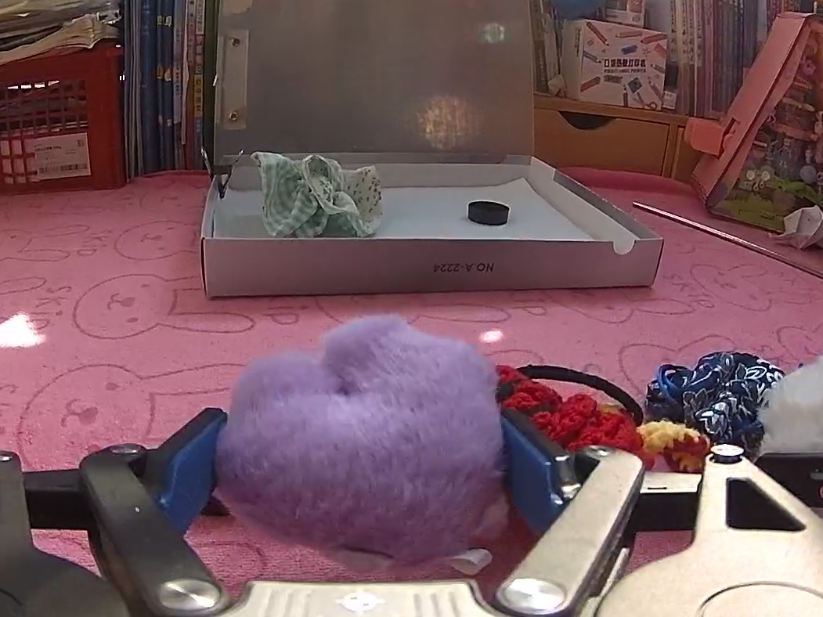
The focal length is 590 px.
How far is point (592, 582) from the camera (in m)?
0.063
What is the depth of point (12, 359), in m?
0.253
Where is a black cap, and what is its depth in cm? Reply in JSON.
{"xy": [489, 213], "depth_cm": 45.8}
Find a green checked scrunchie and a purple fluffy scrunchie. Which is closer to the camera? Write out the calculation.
Green checked scrunchie: at (321, 196), depth ≈ 37.2 cm
Purple fluffy scrunchie: at (356, 419), depth ≈ 12.2 cm
Comparison: 12.2 < 37.2
Closer: purple fluffy scrunchie
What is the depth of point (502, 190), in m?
0.542
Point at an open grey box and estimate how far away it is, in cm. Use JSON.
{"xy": [427, 270], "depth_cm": 33.7}
